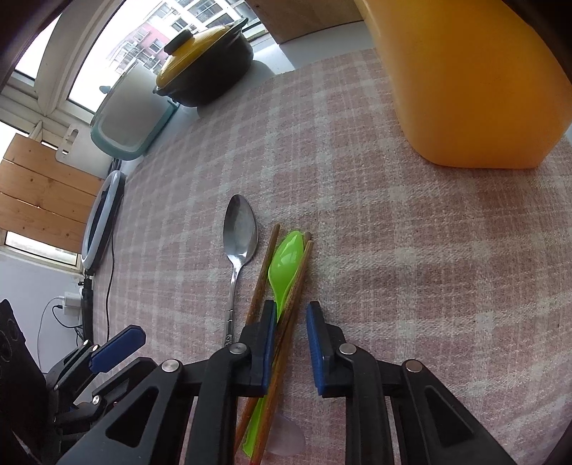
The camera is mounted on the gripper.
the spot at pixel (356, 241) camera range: 12.5 centimetres
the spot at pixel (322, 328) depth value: 9.4 centimetres
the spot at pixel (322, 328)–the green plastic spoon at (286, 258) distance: 5.4 centimetres
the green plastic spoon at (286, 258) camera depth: 13.6 centimetres
